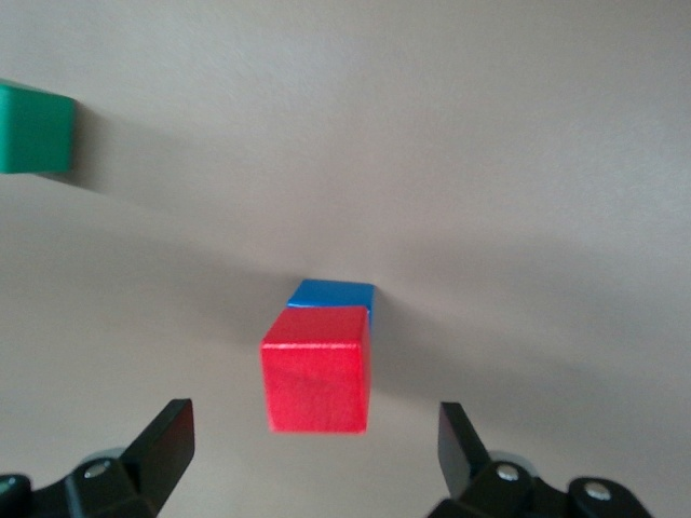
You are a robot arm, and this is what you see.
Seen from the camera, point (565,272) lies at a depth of 0.274 metres.
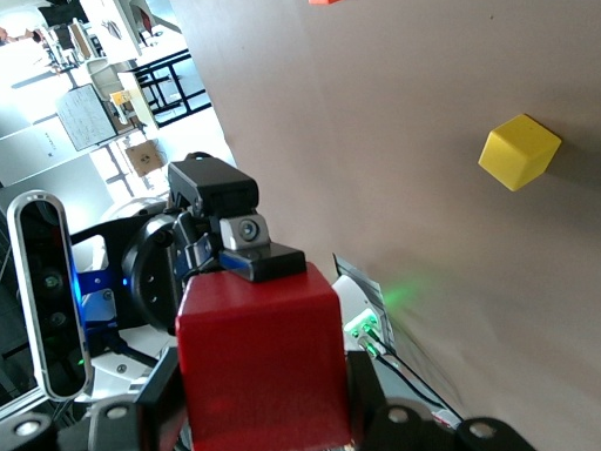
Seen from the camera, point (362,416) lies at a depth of 0.121 metres.
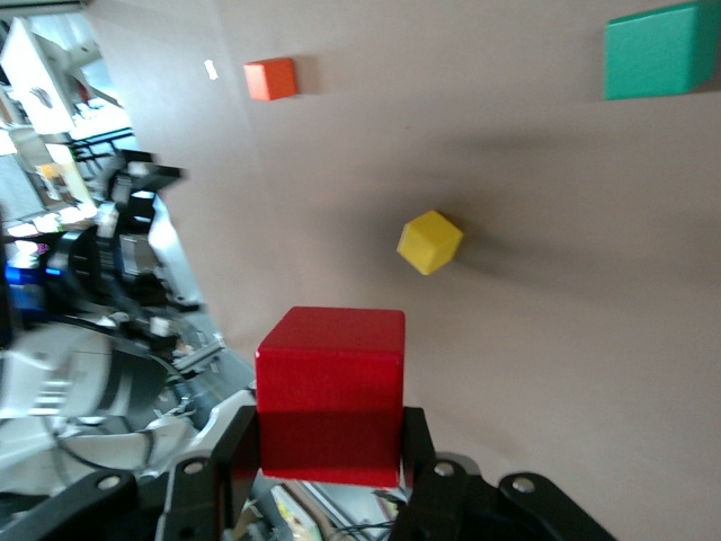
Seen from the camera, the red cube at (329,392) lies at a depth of 0.146 metres.
